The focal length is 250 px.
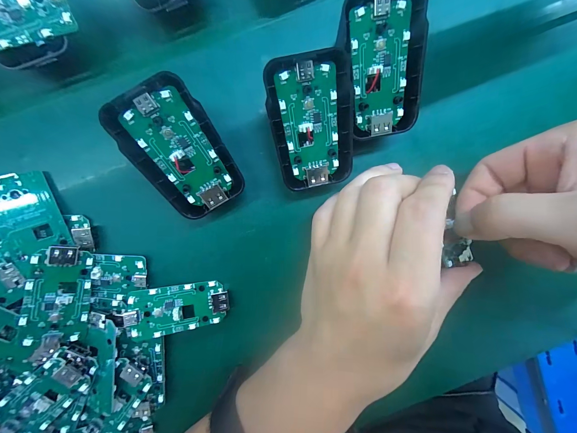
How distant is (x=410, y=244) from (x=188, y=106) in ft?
0.423

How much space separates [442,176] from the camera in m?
0.133

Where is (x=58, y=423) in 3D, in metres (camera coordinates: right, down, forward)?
(-0.154, 0.138, 0.164)

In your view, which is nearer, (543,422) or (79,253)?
(79,253)

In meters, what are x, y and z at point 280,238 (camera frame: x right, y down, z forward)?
(-0.006, 0.016, 0.174)

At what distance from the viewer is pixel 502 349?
0.209 metres

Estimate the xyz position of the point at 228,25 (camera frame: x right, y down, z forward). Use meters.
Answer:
(-0.039, -0.125, 0.160)

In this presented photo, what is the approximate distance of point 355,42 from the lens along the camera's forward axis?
0.130 m

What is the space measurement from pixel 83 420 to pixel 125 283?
0.328 ft

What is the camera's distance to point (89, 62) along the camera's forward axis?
16.1 cm

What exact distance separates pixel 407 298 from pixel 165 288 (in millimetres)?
148

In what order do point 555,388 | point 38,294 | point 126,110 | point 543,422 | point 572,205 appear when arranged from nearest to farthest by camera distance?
1. point 572,205
2. point 126,110
3. point 38,294
4. point 543,422
5. point 555,388

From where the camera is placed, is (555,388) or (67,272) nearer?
(67,272)

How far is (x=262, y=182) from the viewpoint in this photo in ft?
0.549

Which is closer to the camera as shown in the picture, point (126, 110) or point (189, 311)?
point (126, 110)

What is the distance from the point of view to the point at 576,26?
6.69 inches

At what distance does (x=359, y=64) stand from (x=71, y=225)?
0.652ft

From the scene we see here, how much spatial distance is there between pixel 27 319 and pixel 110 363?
0.054 metres

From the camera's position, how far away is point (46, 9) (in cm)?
12.9

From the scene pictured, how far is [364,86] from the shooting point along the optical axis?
0.140m

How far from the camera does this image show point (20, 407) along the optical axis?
0.504 ft

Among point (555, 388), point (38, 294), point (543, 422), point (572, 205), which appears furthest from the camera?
point (555, 388)

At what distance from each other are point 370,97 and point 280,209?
8.9 cm
